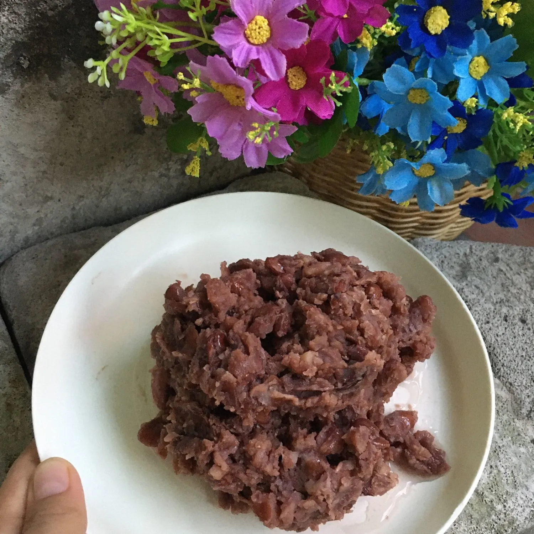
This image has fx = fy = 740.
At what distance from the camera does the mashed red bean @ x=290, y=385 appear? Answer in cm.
33.8 centimeters
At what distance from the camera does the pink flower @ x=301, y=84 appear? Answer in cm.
35.2 centimeters
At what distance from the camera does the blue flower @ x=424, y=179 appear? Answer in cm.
39.0 centimeters
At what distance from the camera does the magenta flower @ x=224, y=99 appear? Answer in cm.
34.8 centimeters
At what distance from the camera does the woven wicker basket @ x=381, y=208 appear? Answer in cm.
47.4 centimeters
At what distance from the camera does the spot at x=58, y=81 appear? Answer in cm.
42.1 centimeters
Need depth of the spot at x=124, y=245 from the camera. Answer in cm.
42.3 centimeters
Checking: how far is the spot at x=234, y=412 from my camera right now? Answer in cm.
34.0 centimeters
